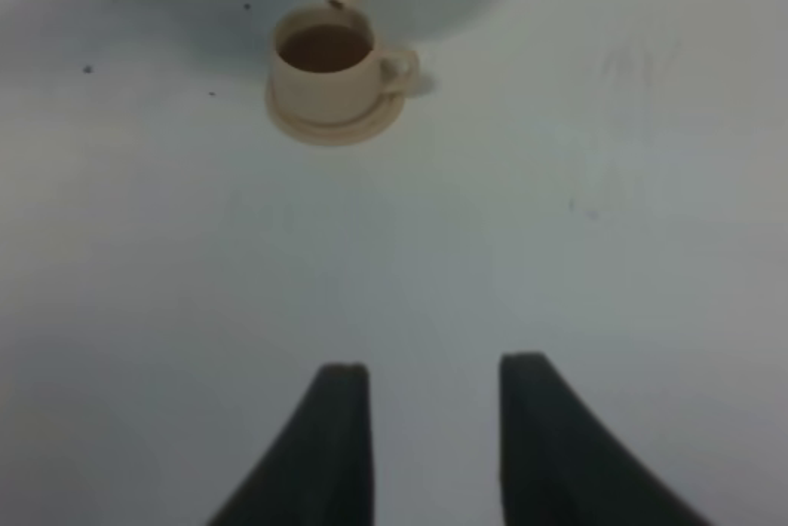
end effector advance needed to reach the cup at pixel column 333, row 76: 0.313 m.
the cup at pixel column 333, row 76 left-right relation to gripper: Left.
